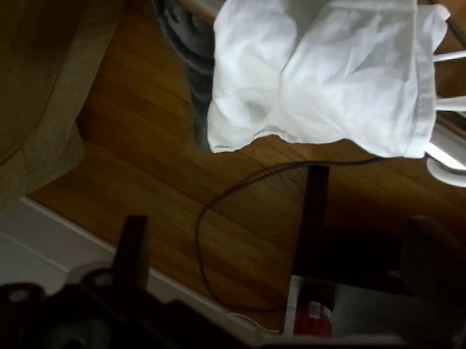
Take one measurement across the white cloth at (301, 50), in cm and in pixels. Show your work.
True size ≈ 17.8 cm
Edges: (215, 48), (431, 55)
Size in pixels = √((431 − 215)² + (55 − 48)²) = 216 px
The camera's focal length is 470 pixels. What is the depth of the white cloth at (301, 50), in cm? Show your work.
Depth = focal length × true size ÷ size in pixels = 470 × 17.8 ÷ 216 = 38.7 cm
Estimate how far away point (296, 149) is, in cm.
123.8
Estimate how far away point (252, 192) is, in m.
1.342
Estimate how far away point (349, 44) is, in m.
0.382
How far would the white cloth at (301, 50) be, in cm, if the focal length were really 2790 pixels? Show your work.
Depth = focal length × true size ÷ size in pixels = 2790 × 17.8 ÷ 216 = 229.9 cm
